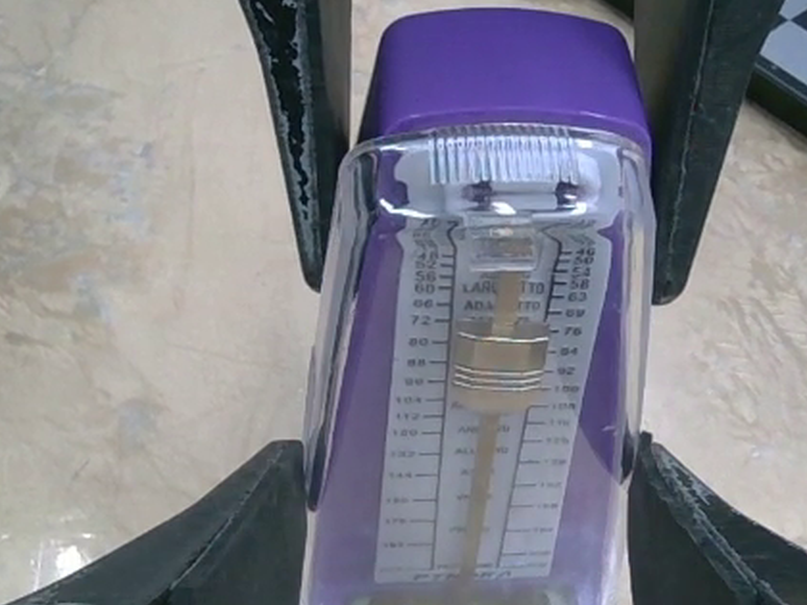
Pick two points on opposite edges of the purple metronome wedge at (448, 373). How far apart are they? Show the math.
True size ≈ 5.2 cm
Opposite edges: (314, 358), (641, 395)
Apparent size = √((641 - 314)² + (395 - 358)²) = 329 px
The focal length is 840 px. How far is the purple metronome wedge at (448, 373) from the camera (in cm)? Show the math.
Distance from the camera = focal length · true size / apparent size = 840 · 5.2 / 329 = 13.3 cm
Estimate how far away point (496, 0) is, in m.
0.456
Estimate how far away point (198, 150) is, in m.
0.376
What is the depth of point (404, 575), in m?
0.145
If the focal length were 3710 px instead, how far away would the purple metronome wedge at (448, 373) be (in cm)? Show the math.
Distance from the camera = focal length · true size / apparent size = 3710 · 5.2 / 329 = 58.6 cm
